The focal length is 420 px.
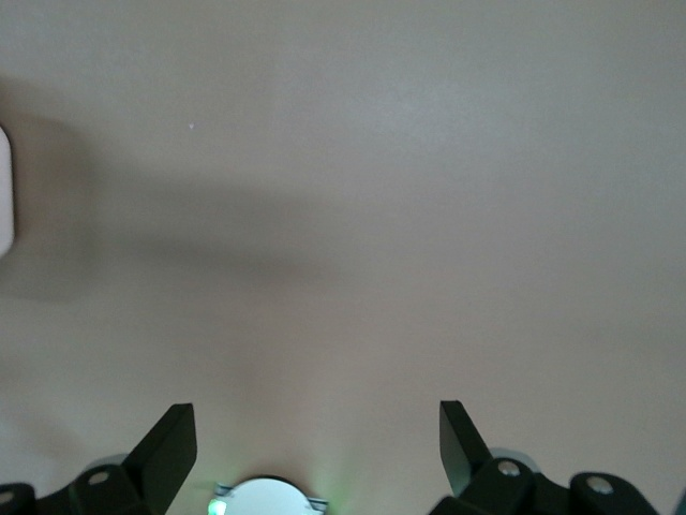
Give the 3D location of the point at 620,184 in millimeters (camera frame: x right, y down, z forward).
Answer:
(371, -101, 555)

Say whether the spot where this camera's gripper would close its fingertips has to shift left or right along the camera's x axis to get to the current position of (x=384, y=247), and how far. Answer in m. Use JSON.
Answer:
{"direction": "right", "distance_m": 0.064}

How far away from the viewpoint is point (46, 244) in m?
0.569

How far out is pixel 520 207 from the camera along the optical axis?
562mm

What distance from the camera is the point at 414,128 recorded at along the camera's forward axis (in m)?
0.533

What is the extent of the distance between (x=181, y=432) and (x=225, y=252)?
0.457 m

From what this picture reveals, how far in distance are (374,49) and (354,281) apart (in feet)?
0.988

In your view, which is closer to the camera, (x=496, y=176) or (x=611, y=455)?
(x=496, y=176)

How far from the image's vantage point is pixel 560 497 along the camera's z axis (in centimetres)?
9.9

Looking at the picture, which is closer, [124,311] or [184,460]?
[184,460]

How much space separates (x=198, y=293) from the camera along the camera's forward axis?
592 mm

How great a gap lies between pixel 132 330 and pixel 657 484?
88.3 cm

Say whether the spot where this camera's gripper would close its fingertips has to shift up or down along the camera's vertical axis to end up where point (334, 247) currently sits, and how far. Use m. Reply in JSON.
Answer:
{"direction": "up", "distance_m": 0.076}

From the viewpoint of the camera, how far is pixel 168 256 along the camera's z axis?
0.577 m

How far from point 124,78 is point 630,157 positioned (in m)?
0.661

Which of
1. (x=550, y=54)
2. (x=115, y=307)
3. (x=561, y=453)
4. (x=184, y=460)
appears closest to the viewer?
(x=184, y=460)

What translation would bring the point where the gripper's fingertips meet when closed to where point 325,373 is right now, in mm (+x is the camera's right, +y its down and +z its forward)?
(-20, 114, 465)

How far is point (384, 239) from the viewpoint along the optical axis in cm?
57.3

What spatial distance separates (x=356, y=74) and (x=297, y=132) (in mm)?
102

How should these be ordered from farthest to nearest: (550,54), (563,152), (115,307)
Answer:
1. (115,307)
2. (563,152)
3. (550,54)

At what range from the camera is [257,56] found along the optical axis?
0.508 m

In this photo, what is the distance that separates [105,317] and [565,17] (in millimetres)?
730

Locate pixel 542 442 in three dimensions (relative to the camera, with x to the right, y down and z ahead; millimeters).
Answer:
(320, 297, 666)

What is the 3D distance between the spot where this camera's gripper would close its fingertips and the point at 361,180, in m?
0.421

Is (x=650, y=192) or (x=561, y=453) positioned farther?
(x=561, y=453)

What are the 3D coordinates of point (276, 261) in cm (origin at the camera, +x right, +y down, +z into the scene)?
(-9.7, 0.3, 58.0)

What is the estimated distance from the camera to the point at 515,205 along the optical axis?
0.561m
